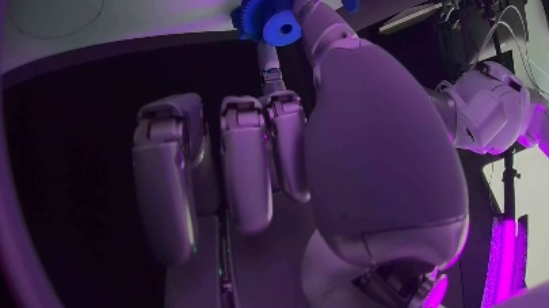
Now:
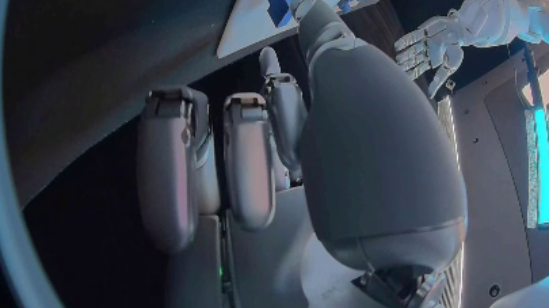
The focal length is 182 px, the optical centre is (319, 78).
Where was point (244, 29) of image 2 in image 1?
out of view
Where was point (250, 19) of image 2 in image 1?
out of view
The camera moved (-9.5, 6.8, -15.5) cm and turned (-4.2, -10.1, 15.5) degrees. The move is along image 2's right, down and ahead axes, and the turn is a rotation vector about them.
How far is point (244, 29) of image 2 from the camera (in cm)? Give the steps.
Match in image 1: out of view, so can't triangulate
Depth ≈ 16.0 cm
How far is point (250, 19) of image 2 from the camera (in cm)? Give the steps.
Match in image 1: out of view, so can't triangulate
Depth ≈ 15.2 cm
